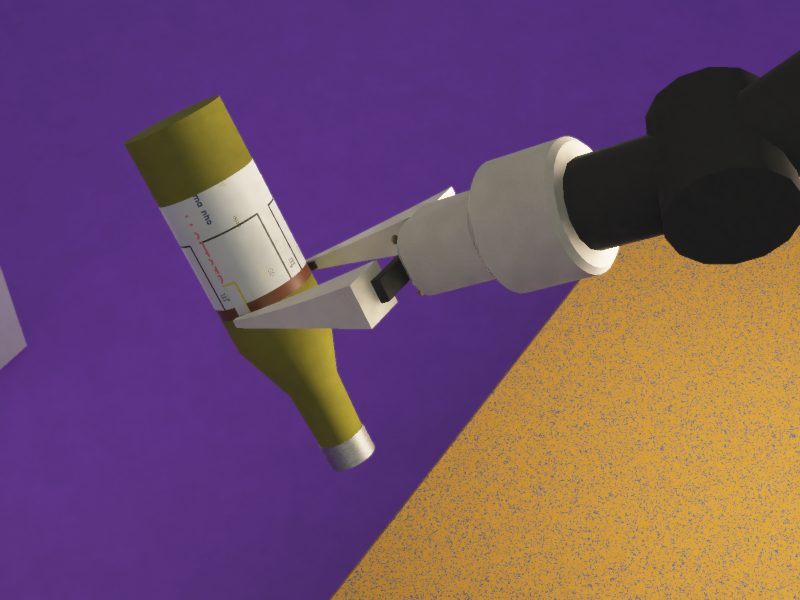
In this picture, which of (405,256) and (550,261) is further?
(405,256)

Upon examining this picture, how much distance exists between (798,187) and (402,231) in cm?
20.4

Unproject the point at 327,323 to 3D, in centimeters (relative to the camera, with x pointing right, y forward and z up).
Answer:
(-3.8, 66.8, -1.2)

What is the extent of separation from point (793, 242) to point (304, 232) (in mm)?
1025

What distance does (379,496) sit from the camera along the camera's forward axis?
1.811 metres

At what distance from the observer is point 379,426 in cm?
189.0

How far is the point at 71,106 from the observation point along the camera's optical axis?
2352 mm

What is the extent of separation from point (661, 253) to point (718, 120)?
0.724 metres

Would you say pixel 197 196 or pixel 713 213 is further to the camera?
pixel 197 196

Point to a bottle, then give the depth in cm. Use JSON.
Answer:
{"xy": [247, 262], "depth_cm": 71.9}

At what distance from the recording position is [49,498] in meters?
1.804

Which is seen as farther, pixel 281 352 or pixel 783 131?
pixel 281 352

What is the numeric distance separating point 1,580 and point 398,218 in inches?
47.03

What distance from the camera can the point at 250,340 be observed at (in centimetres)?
73.6

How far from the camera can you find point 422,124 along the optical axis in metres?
2.328

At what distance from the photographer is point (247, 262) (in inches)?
28.30

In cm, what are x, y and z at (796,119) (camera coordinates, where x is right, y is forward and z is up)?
(17.1, 55.3, 7.8)

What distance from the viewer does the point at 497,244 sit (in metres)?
0.621
